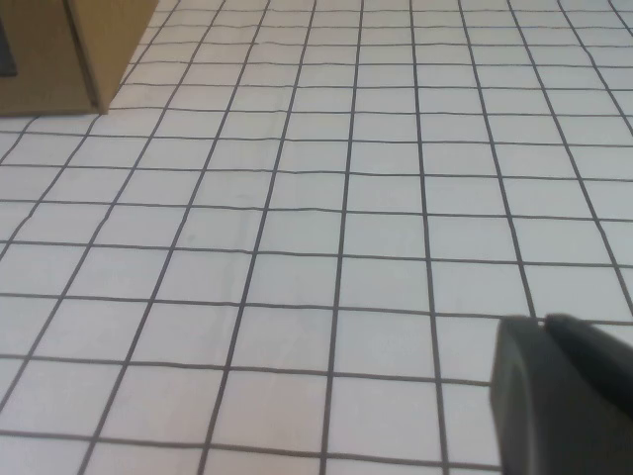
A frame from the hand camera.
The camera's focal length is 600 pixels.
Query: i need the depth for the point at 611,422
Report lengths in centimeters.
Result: roughly 7.6 cm
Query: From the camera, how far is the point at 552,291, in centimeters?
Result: roughly 30.3 cm
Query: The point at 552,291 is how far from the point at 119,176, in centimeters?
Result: roughly 27.0 cm
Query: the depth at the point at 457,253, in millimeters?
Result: roughly 326 mm
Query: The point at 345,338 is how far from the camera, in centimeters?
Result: roughly 28.5 cm
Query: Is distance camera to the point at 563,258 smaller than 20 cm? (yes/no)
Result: no
